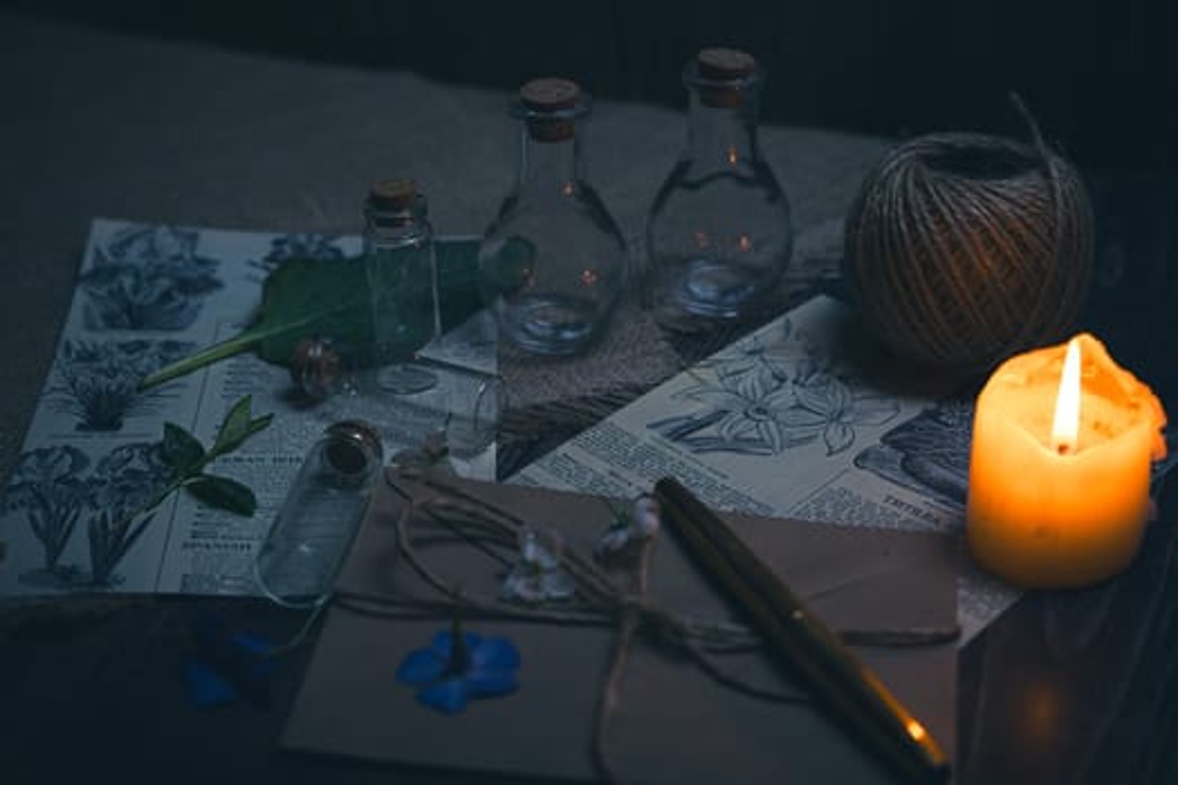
How wide is the twine string at (970, 247) where the fingers would close on it?
Roughly 81 millimeters.

From the image, estimate how long the glass bottle with cork at (719, 207) really is.
Roughly 98 millimeters.

Across, is the lit candle bigger than 40 millimeters? Answer yes or no.
Yes.

Please, the length of the lit candle?
Roughly 75 millimeters.

Could you estimate how far the lit candle is from the camera?
Roughly 654 millimeters.

what is distance between the green leaf at (333, 306) and the twine string at (970, 247)
Roughly 222 millimeters.

Edge to edge, how wide is the glass bottle with cork at (719, 207)?
Roughly 47 millimeters.

I'd like the distance from the camera to the twine string at (970, 247).
Roughly 728 millimeters.

